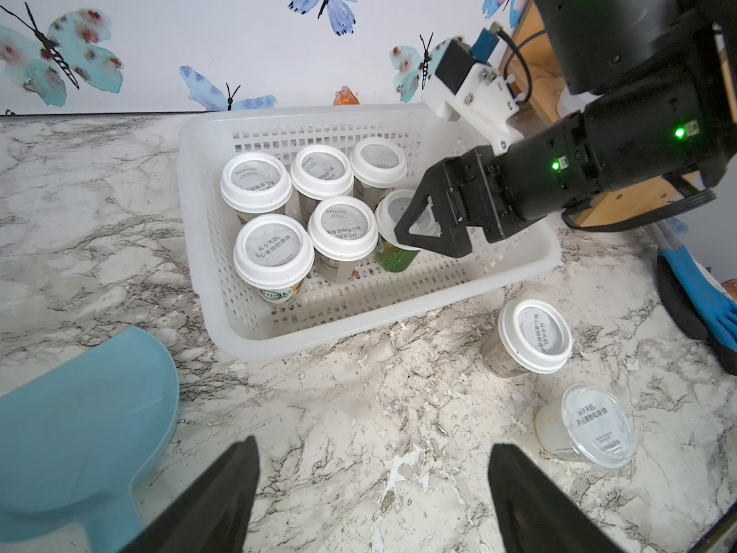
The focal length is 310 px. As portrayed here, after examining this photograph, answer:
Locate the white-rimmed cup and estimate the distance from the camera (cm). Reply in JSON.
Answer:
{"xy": [535, 335], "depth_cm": 31.2}

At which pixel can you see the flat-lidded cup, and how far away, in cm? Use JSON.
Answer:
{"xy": [595, 426], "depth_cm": 28.4}

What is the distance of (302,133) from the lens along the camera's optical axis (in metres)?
0.371

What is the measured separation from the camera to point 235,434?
0.911 ft

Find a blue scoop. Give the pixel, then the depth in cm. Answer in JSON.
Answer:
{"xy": [60, 420], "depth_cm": 25.8}

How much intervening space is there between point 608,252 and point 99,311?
27.42 inches

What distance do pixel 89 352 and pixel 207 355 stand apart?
0.099 metres

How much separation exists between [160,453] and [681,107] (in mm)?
388

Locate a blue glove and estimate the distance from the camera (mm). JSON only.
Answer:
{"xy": [711, 311], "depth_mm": 447}

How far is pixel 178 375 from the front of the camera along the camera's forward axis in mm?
294

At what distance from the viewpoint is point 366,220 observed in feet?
1.038

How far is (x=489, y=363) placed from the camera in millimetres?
351

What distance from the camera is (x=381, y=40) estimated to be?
0.534 metres

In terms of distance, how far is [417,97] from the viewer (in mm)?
638

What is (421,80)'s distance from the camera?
2.015 feet

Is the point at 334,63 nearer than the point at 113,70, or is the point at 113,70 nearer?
the point at 113,70

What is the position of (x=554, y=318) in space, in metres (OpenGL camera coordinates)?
(0.193, -0.041, -0.317)

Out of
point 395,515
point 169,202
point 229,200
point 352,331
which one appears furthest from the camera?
point 169,202

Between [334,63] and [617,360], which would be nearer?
[617,360]

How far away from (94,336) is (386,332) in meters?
0.289

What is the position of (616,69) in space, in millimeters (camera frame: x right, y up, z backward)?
(119, 93, -149)
